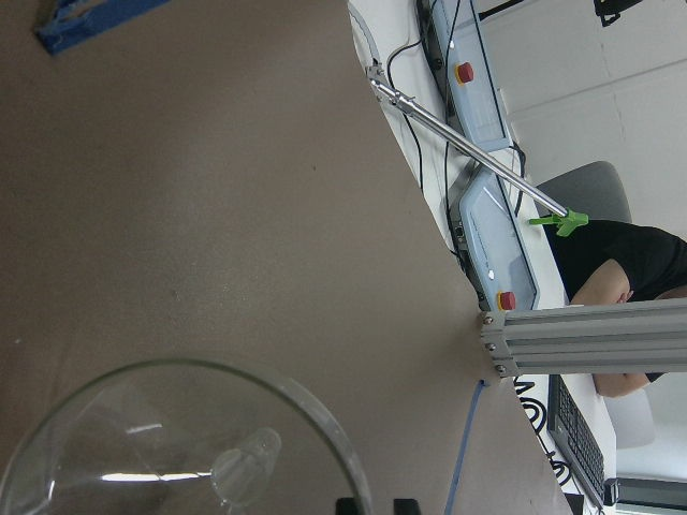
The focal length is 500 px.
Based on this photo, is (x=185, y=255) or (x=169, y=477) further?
(x=185, y=255)

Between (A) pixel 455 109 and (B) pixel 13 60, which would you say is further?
(A) pixel 455 109

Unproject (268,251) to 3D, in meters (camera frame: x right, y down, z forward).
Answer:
(-0.040, -0.004, 0.269)

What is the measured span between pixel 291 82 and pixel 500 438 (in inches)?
15.37

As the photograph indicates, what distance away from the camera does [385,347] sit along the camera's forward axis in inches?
13.76

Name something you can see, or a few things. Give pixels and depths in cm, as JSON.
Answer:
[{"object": "funnel", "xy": [184, 452], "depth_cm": 21.0}]

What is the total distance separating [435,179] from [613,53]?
1.603 meters

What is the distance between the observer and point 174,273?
0.720 feet

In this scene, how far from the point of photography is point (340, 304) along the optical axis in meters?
0.314

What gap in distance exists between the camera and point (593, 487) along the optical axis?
1123mm

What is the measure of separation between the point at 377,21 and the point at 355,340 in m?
0.472

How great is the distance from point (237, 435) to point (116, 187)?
124 millimetres

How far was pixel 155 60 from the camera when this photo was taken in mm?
227

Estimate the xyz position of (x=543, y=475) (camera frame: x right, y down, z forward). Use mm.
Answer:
(236, 256, 587)

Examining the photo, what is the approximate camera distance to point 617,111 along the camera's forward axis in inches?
77.28

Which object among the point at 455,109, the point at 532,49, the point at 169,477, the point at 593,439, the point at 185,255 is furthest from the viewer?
the point at 532,49

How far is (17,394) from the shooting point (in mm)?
163

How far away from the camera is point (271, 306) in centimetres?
26.5
